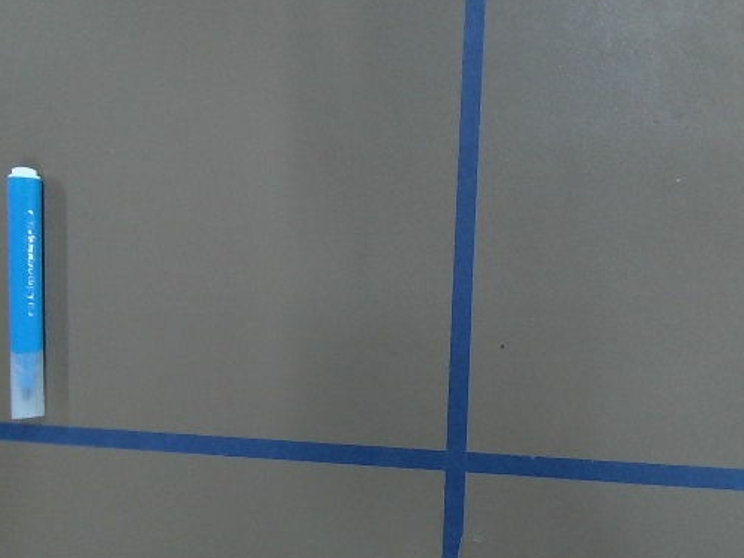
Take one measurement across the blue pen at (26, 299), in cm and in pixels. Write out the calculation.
True span ≈ 13.3 cm
Opposite edges: (25, 167), (27, 416)
Span in the image = √((27 - 25)² + (416 - 167)²) = 249 px
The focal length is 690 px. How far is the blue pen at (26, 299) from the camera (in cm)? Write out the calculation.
Distance = focal length × true span / span in the image = 690 × 13.3 / 249 = 36.9 cm
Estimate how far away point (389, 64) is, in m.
0.35
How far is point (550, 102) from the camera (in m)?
0.34
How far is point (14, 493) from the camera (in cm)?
37.5
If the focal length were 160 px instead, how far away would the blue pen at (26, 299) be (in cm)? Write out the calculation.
Distance = focal length × true span / span in the image = 160 × 13.3 / 249 = 8.5 cm
